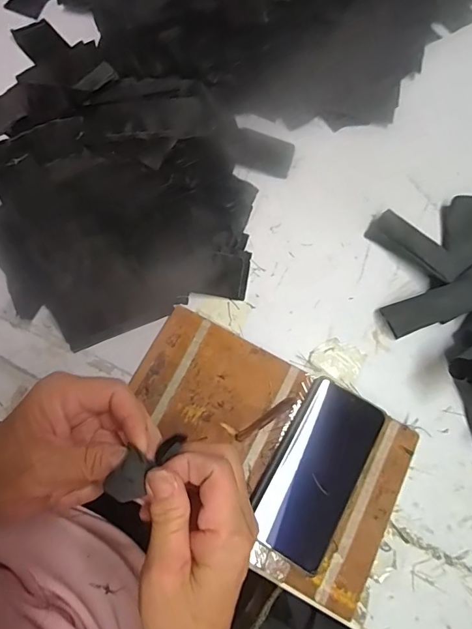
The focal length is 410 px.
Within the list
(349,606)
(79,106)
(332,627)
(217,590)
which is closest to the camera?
(217,590)

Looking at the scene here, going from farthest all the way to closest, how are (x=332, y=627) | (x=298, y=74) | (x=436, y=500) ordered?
(x=332, y=627) > (x=298, y=74) > (x=436, y=500)

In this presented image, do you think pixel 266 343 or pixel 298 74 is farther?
pixel 298 74

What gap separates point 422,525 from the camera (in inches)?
15.69

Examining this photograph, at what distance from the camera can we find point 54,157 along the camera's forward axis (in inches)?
17.42

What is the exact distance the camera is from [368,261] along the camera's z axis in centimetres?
48.0

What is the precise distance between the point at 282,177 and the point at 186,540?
416 mm

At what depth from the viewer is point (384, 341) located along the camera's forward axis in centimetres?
45.2

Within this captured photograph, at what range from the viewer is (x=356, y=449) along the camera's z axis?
399mm

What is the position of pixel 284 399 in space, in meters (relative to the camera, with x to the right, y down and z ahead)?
(0.045, 0.084, 0.410)

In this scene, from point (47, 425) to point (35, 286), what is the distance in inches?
9.90

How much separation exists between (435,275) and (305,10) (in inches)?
14.26

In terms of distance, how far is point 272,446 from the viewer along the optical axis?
0.397 meters

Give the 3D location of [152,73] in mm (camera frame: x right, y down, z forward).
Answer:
(-105, -295, 498)

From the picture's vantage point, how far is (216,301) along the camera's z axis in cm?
44.7

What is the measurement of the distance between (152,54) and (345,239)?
1.067 feet

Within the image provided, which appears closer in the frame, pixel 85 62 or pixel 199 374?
pixel 199 374

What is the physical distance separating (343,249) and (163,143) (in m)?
0.231

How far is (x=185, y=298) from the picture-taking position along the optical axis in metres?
0.438

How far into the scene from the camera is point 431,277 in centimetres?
48.0

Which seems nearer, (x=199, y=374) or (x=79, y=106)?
(x=199, y=374)

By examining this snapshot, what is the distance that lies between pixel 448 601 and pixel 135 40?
0.679 metres

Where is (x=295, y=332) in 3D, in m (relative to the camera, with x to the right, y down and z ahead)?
(0.061, 0.019, 0.446)
